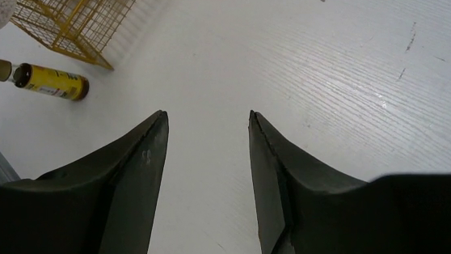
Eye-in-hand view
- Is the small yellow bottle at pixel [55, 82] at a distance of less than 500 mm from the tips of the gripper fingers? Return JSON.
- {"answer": true}
